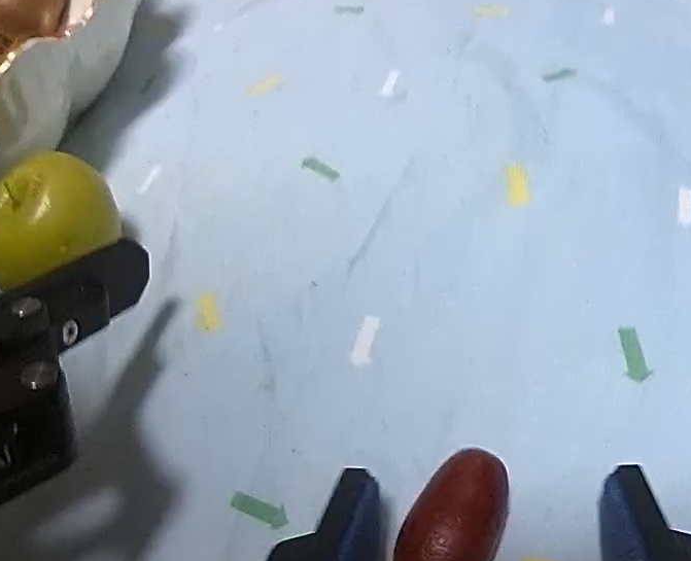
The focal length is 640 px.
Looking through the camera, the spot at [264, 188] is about 20.8 centimetres away.
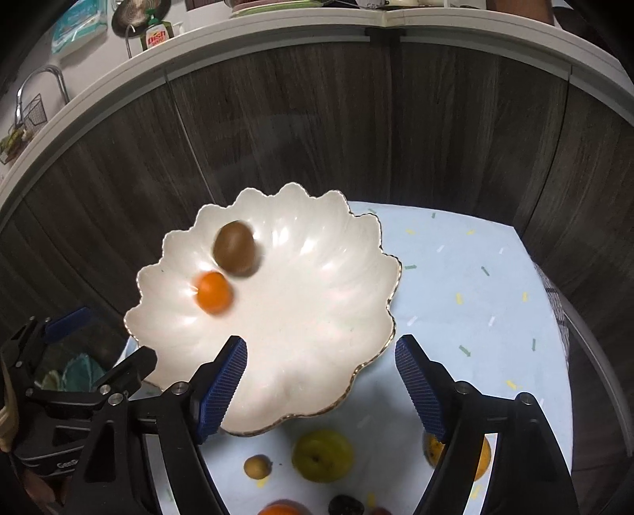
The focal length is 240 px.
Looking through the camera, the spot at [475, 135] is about 30.7 centimetres away.
